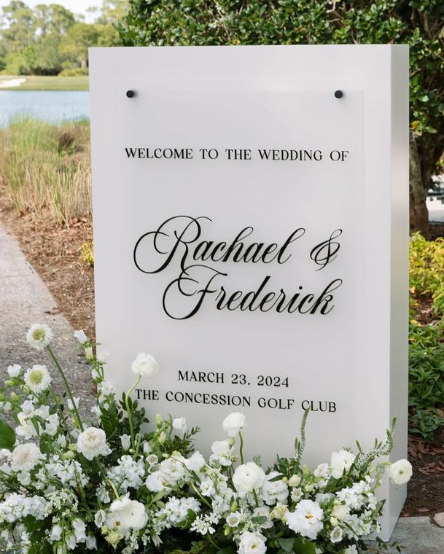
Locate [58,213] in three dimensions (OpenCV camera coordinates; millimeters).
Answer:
(-1785, -697, 9571)

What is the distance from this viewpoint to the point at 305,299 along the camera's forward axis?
3290 millimetres

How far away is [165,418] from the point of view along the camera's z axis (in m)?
3.56

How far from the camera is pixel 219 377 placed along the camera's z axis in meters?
3.46

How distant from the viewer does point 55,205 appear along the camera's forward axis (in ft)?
31.8

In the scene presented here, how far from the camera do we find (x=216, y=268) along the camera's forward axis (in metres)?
3.40

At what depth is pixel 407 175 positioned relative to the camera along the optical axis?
3.53 metres

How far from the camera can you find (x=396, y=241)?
3.30 m

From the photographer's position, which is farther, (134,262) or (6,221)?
(6,221)

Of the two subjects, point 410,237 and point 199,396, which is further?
point 410,237

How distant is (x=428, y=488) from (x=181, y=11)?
18.2 feet

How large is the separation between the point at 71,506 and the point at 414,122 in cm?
519

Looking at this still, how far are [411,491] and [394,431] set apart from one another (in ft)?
1.96

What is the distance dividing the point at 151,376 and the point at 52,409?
0.40 metres

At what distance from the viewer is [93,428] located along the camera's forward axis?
3031 mm

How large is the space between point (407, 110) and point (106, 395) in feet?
5.37

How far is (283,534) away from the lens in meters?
3.05

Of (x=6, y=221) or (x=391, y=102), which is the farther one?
(x=6, y=221)

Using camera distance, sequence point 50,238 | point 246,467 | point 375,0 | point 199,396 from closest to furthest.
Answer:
point 246,467, point 199,396, point 375,0, point 50,238

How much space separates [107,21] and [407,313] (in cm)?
4404

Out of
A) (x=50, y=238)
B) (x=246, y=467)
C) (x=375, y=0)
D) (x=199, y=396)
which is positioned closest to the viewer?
(x=246, y=467)

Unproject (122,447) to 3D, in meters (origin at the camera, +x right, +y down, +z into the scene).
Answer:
(-0.38, 0.66, 3.37)

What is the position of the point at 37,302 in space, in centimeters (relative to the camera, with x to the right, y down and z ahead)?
(-143, 20, 681)
